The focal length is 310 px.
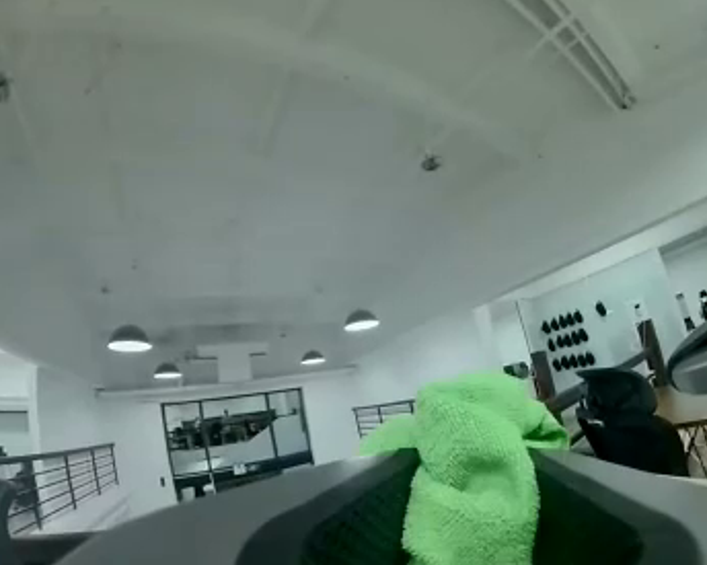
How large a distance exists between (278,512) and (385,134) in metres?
3.318

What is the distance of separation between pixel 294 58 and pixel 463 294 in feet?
10.914

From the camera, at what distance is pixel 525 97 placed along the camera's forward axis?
246.8 cm

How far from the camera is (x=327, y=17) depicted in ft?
6.394

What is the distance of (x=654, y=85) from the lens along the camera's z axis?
1852mm

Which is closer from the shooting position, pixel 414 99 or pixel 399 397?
pixel 414 99

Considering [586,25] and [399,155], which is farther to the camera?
[399,155]

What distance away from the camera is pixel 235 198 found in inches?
143.02

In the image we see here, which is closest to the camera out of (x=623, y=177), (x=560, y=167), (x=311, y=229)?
(x=623, y=177)

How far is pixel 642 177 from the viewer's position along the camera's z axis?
2.061 m

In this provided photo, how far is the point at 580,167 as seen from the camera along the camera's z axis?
2.634 meters

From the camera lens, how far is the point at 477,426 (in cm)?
8.7

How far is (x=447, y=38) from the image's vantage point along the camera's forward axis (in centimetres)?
202.5

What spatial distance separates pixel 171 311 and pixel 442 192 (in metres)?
4.731

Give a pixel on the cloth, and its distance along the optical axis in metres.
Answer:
(469, 475), 0.087 metres

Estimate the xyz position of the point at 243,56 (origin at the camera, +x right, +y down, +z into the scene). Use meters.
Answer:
(-0.934, -1.678, 2.167)

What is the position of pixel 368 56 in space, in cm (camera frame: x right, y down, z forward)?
(1.4, -180.7, 224.7)

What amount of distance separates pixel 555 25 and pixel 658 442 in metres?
2.731
